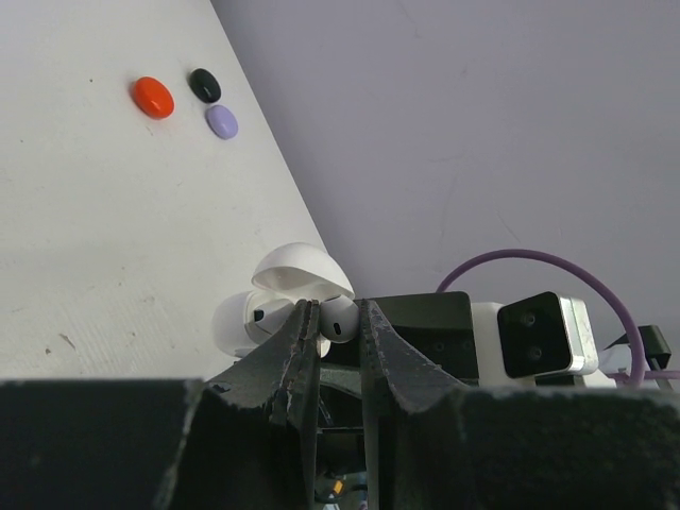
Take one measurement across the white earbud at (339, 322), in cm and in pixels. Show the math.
True size: about 1.6 cm
Edges: (339, 295), (339, 342)
Size in pixels = 342 - 295 = 47 px
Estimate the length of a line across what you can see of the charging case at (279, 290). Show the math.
True size: about 3.8 cm
Edges: (244, 307), (336, 263)
Size in pixels = sqrt((336 - 244)^2 + (307 - 263)^2) = 102 px
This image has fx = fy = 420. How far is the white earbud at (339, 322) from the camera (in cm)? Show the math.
Distance from the camera = focal length * true size / size in pixels = 420 * 1.6 / 47 = 14.3 cm
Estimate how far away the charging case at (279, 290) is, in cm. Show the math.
Distance from the camera = focal length * true size / size in pixels = 420 * 3.8 / 102 = 15.6 cm
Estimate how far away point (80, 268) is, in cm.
35.0
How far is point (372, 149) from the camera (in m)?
0.73
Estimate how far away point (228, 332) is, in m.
0.14
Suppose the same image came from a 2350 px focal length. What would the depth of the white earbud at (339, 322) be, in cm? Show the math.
Distance from the camera = focal length * true size / size in pixels = 2350 * 1.6 / 47 = 80.0 cm
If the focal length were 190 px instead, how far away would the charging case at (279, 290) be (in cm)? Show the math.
Distance from the camera = focal length * true size / size in pixels = 190 * 3.8 / 102 = 7.1 cm
